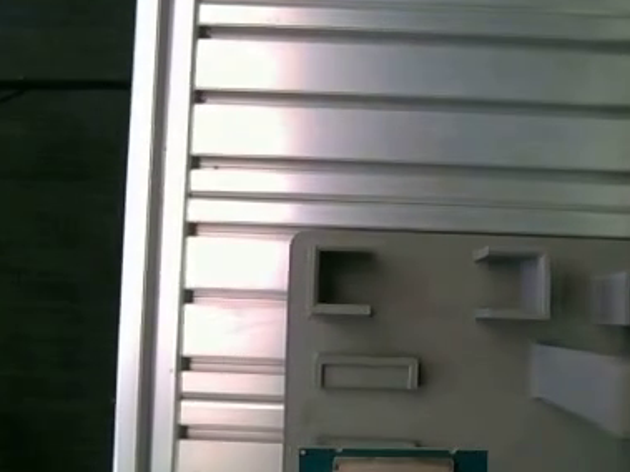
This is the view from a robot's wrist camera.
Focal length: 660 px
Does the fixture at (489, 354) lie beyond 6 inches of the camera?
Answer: yes
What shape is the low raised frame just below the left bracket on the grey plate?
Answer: It is a rectangular outline with a recessed middle.
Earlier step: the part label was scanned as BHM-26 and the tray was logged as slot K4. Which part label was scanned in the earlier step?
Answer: BHM-26
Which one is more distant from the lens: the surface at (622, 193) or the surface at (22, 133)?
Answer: the surface at (22, 133)
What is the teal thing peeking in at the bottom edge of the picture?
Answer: It looks like part of a circuit board.
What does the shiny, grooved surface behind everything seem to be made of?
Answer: Metal, probably aluminium
